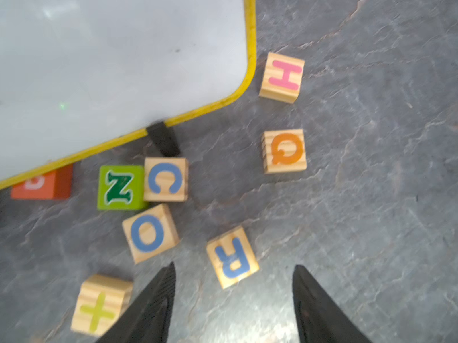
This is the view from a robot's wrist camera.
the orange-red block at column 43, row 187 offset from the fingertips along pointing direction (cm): 5
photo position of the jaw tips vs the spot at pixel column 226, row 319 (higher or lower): higher
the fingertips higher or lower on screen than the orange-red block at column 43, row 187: lower
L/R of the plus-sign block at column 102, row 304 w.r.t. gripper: left
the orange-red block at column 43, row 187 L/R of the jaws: left
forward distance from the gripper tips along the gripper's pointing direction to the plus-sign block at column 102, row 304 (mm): 15
